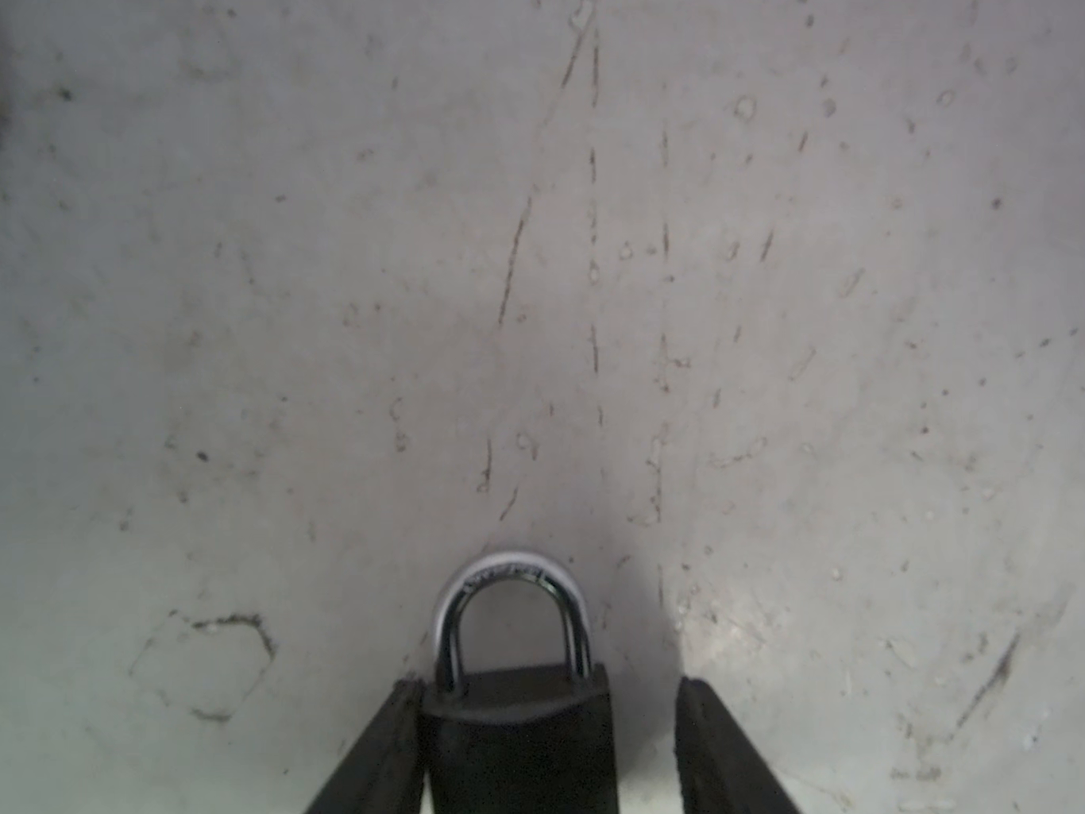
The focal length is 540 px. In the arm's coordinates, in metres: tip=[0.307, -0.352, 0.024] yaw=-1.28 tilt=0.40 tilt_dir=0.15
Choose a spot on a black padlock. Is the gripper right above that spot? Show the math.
Black padlock: at (522, 772)
Spot straight below the gripper: (553, 719)
Gap right in the picture ≈ -0.006 m
Gap up in the picture ≈ -0.002 m
Picture right, in the arm's axes = (cos(yaw), sin(yaw)) = (cos(-1.28), sin(-1.28)) = (0.287, -0.958)
Picture up, in the arm's axes = (-sin(yaw), cos(yaw)) = (0.958, 0.287)
Move = gap right * picture right + gap up * picture up = -0.006 * (0.287, -0.958) + (-0.002) * (0.958, 0.287) = (-0.004, 0.005) m
New position = tip + move = (0.307, -0.352) + (-0.004, 0.005) = (0.303, -0.347) m
Distance to move = sqrt((-0.004)^2 + 0.005^2) = 0.006 m
Lined up (within 0.02 m)? 0.006 < 0.02, so yes
